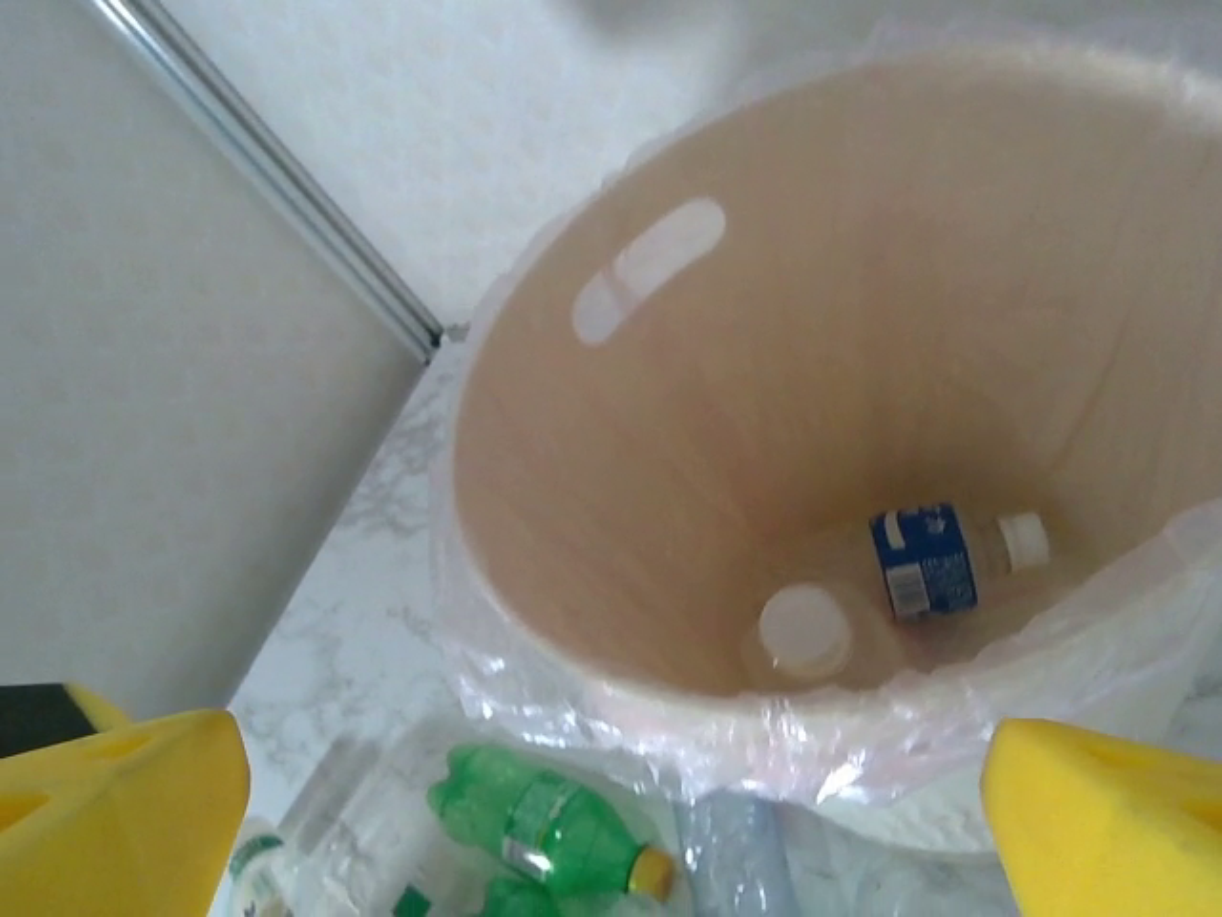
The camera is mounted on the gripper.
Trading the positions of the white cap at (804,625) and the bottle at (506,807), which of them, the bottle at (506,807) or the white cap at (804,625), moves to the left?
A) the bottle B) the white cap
B)
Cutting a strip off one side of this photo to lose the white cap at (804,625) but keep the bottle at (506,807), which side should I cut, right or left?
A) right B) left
A)
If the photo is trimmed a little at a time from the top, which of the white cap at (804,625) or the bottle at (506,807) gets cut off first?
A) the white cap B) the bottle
A)
